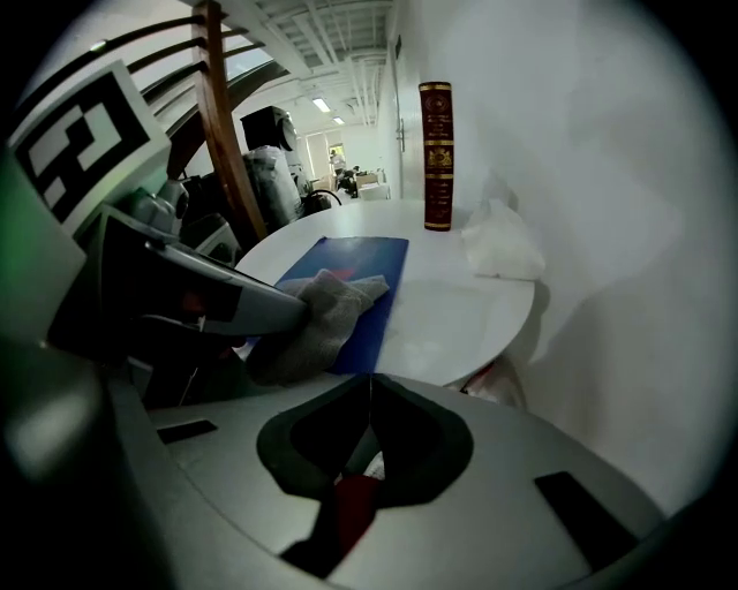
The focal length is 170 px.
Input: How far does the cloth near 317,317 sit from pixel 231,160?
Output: A string stretched from pixel 231,160 to the cloth near 317,317 would measure 134.0 cm.
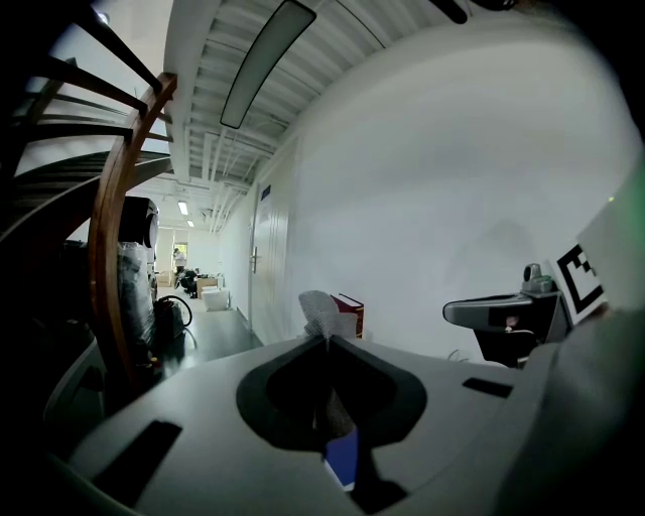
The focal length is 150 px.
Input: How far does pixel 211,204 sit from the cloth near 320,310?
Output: A string stretched from the cloth near 320,310 to pixel 211,204 would measure 388.1 cm.
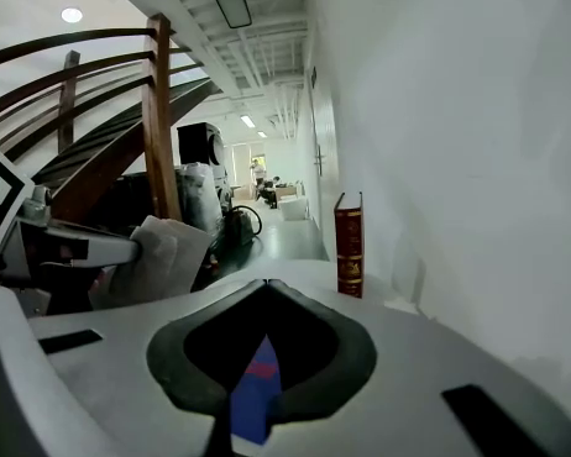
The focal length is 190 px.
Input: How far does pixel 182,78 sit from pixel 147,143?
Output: A string stretched from pixel 147,143 to pixel 182,78 would measure 182.3 cm.
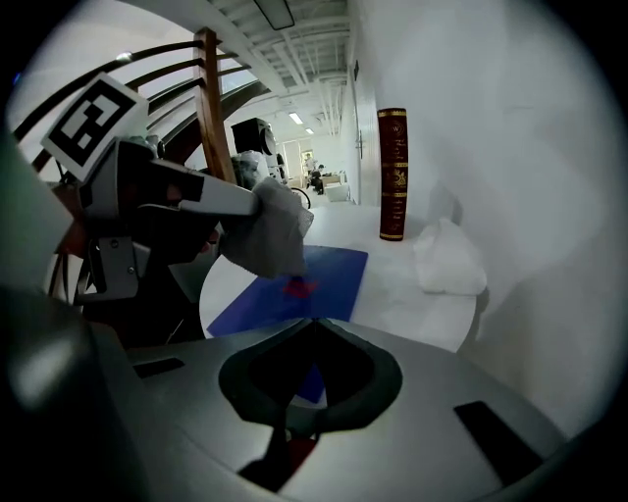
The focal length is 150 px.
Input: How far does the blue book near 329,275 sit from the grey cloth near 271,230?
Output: A string stretched from the grey cloth near 271,230 to the blue book near 329,275 would measure 10.9 cm.
